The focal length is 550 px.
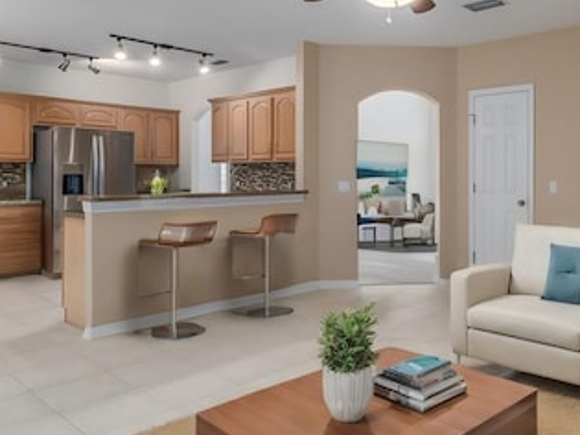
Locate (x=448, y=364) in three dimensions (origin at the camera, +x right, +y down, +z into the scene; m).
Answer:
(0.67, 0.61, 2.29)

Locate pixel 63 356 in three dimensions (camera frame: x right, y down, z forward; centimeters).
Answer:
(-147, 91, 411)

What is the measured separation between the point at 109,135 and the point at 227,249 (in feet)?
10.1

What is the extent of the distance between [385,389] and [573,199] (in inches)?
142

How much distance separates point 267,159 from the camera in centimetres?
676

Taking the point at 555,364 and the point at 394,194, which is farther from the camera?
the point at 394,194

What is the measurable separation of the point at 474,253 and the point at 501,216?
52 cm

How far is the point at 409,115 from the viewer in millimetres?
11074

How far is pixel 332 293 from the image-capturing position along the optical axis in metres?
5.76

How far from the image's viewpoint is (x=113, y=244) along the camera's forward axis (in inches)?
180

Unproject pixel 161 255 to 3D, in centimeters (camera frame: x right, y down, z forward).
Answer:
(-101, 29, 481)

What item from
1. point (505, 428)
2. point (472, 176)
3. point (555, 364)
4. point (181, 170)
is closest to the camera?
point (505, 428)

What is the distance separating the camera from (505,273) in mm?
3532

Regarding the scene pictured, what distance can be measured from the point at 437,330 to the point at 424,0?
2.51 meters

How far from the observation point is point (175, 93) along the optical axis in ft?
28.0

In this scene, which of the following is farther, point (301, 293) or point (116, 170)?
point (116, 170)

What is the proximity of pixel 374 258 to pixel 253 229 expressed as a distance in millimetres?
3289

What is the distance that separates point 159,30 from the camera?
5.58 metres

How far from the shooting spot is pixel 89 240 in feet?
14.6

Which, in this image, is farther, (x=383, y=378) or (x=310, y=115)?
(x=310, y=115)

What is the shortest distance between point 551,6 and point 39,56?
576 centimetres

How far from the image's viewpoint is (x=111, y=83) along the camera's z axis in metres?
8.11

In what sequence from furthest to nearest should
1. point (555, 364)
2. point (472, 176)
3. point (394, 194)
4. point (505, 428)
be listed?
1. point (394, 194)
2. point (472, 176)
3. point (555, 364)
4. point (505, 428)
